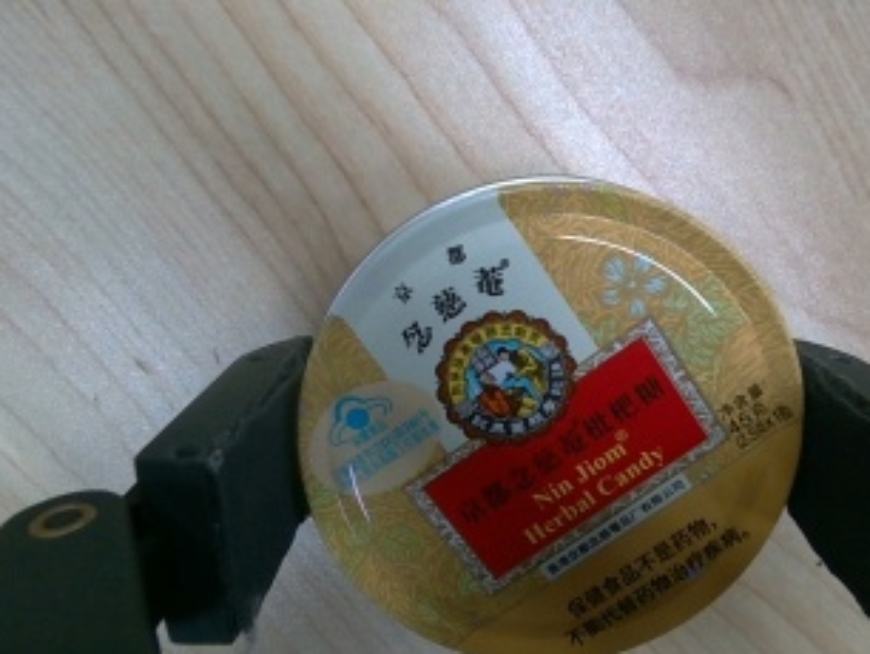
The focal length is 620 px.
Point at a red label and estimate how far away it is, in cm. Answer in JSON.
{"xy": [518, 493], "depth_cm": 7.3}
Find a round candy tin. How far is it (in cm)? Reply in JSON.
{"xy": [552, 402], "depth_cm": 7.1}
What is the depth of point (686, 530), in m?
0.076
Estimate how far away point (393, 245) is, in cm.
6.8
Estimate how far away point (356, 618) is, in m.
0.114
